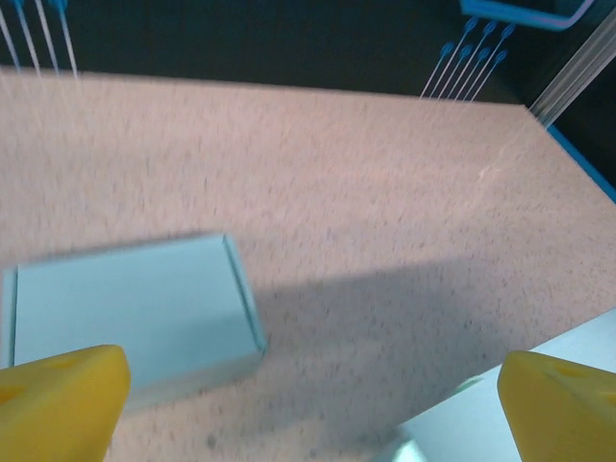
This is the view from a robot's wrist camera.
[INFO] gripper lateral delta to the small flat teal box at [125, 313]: Left by 12.6 centimeters
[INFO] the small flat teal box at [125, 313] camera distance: 25.0 centimeters
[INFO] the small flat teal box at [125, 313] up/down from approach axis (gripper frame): Down by 9.0 centimeters
